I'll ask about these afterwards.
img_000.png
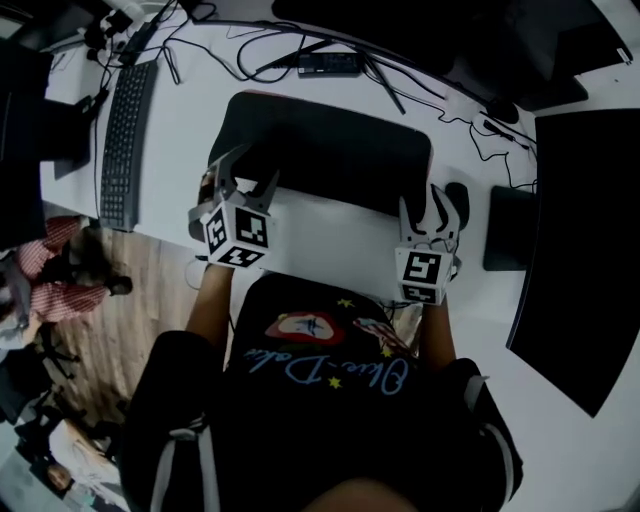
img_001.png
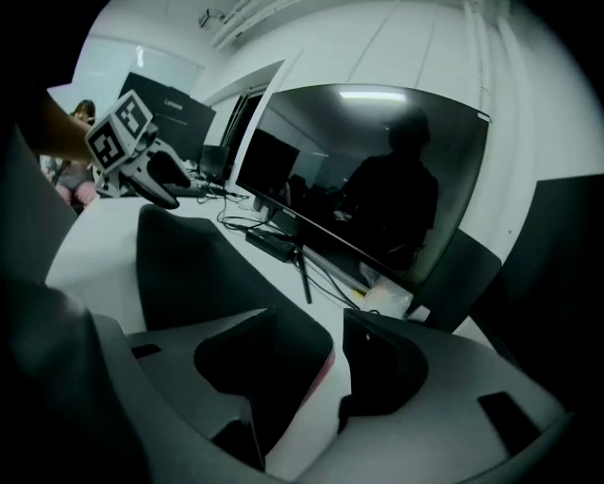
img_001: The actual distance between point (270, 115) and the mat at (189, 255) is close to 18 inches.
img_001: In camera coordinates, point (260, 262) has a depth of 12 inches.
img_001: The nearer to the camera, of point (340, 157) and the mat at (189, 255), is the mat at (189, 255).
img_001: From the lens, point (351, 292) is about 13 inches away.
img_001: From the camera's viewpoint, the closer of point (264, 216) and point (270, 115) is point (270, 115).
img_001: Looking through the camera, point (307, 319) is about 8 inches away.
